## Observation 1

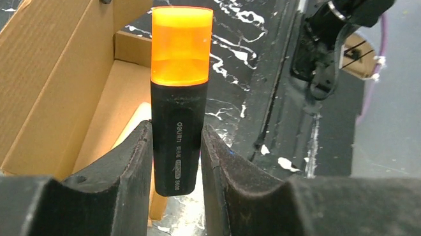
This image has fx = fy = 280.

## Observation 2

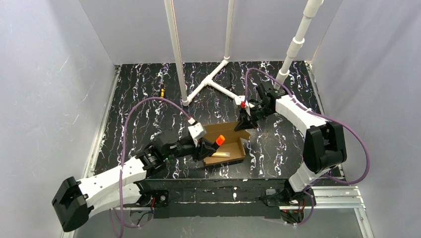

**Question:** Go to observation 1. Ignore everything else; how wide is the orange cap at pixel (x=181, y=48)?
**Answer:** roughly 2.6 cm

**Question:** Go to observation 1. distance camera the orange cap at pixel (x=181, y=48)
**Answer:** roughly 11.7 cm

